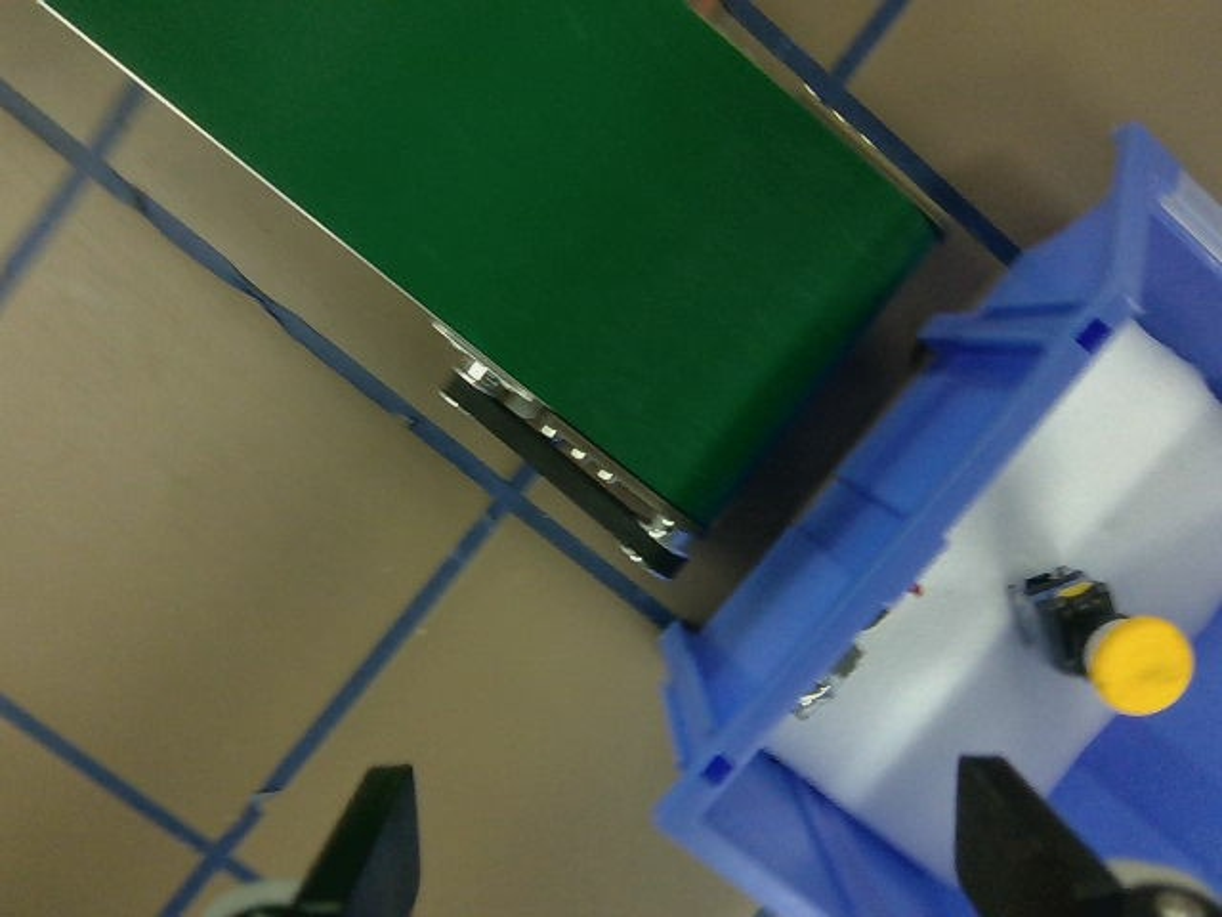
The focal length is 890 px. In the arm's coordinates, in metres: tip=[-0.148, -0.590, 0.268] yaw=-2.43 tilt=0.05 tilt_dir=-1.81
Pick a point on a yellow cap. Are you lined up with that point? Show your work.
Yellow cap: pixel (1138, 658)
Where the gripper would land: (626, 557)
Offset right in the image: about 0.212 m
Offset up in the image: about -0.047 m
Image right, in the arm's axes = (cos(yaw), sin(yaw)) = (cos(-2.43), sin(-2.43)) = (-0.757, -0.653)
Image up, in the arm's axes = (-sin(yaw), cos(yaw)) = (0.653, -0.757)
Move = offset right * image right + offset up * image up = 0.212 * (-0.757, -0.653) + (-0.047) * (0.653, -0.757) = (-0.191, -0.103) m
Goal = tip + move = (-0.148, -0.590) + (-0.191, -0.103) = (-0.339, -0.693) m
Length of the move = sqrt((-0.191)^2 + (-0.103)^2) = 0.217 m
Lined up (within 0.02 m)? 0.217 >= 0.02, so no
